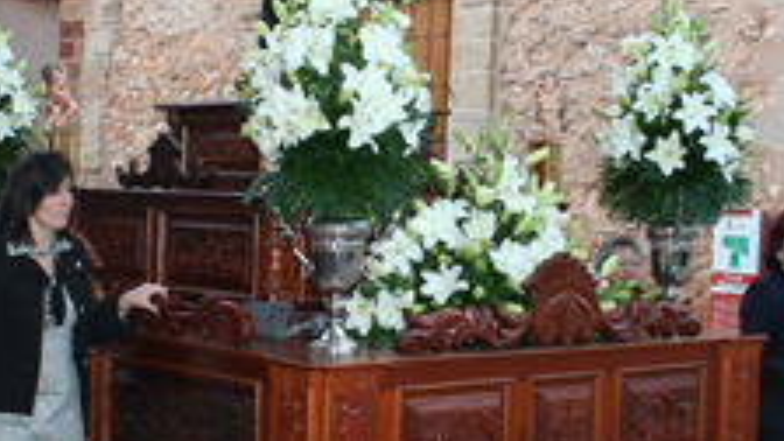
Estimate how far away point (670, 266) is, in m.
6.156
